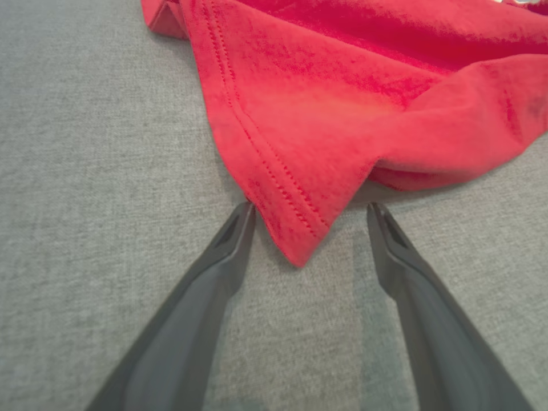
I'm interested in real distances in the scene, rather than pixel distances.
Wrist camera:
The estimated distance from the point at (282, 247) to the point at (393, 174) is 6.0 centimeters.
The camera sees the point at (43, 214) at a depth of 10.6 centimeters.
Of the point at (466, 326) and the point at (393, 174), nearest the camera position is the point at (466, 326).
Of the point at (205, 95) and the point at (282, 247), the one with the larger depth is the point at (205, 95).
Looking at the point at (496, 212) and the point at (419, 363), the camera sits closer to the point at (419, 363).
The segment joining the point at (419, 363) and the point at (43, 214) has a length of 13.0 centimeters.
